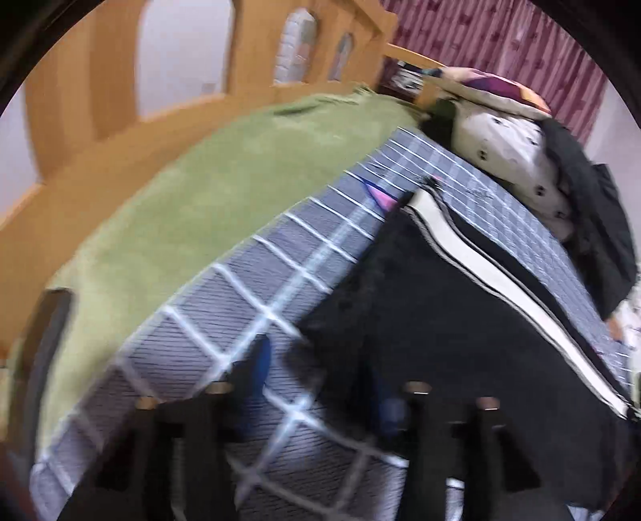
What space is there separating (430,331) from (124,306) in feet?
0.610

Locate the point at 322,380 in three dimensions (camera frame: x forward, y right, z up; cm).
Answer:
(12.1, 0.3, -5.2)

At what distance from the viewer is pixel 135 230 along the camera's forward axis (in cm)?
13.6

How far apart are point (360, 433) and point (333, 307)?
69mm

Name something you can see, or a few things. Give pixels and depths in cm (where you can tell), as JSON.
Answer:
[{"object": "pants", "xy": [421, 313], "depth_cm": 15.4}, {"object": "green blanket", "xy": [200, 184], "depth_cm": 18.6}, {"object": "wooden bed rail", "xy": [80, 168]}, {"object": "sheet", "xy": [248, 289], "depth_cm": 13.9}]

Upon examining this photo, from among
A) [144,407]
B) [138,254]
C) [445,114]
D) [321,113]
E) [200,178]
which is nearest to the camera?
[144,407]

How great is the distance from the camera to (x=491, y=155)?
0.417 meters

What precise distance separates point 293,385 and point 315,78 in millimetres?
584

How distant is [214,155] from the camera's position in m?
0.220

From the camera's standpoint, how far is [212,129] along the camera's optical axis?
0.250m

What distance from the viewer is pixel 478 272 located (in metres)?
0.199

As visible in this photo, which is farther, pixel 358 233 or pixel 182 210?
pixel 358 233

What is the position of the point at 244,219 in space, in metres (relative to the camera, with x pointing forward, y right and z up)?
(0.176, -0.053, 0.044)

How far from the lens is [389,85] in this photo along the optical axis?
1.313 metres

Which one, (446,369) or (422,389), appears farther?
(446,369)

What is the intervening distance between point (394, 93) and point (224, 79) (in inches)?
59.05

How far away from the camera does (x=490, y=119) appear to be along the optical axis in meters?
0.390

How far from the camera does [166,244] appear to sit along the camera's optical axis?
0.458ft
